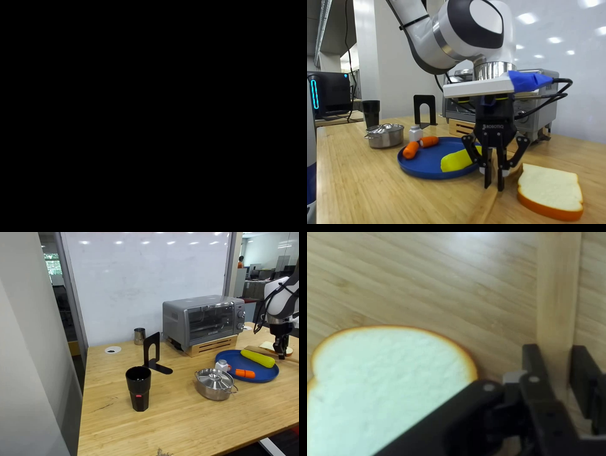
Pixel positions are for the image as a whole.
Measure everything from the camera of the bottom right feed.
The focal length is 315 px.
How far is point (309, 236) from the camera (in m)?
0.196
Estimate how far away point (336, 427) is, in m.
0.188
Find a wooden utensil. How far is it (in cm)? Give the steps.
Pixel: (559, 267)
Endpoints: (536, 286), (578, 288)
Apparent size = √((578 − 536)² + (288 − 286)²) = 42 px
Real size ≈ 2.1 cm
Depth = focal length × real size ÷ apparent size = 315 × 2.1 ÷ 42 = 15.8 cm
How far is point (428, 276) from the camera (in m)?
0.189
